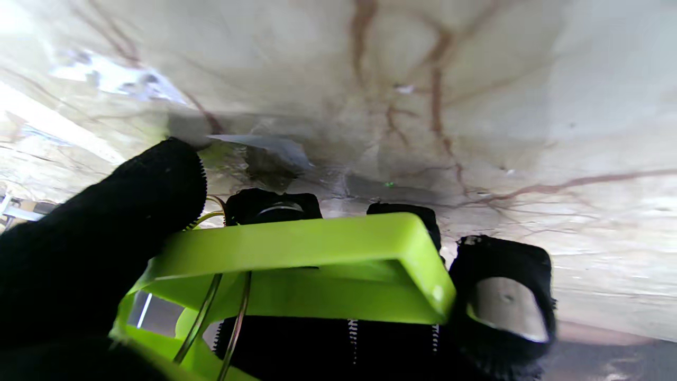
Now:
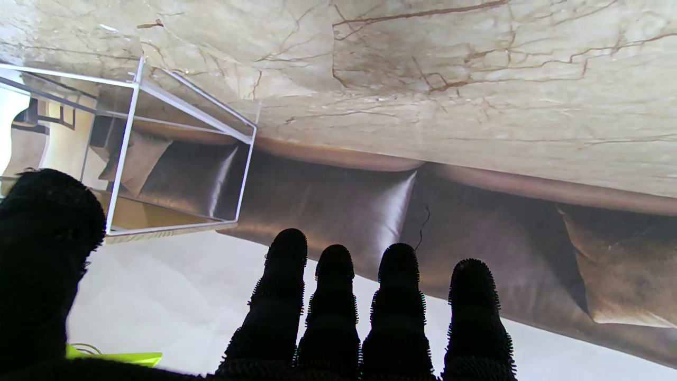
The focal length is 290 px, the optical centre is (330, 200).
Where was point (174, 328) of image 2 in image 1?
out of view
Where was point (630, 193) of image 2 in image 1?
hidden
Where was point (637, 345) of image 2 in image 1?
out of view
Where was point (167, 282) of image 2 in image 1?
out of view
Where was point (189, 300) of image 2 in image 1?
out of view
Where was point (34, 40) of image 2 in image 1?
out of view
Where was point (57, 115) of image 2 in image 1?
out of view
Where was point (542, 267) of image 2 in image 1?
out of view
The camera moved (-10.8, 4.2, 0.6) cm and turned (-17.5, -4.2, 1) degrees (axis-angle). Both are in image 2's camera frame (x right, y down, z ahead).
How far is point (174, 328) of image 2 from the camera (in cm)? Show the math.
Same point in image 1: out of view, so can't triangulate
Estimated depth ≈ 59.6 cm
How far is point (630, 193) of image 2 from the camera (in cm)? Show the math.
Same point in image 1: hidden, so can't triangulate
Estimated depth ≈ 39.5 cm
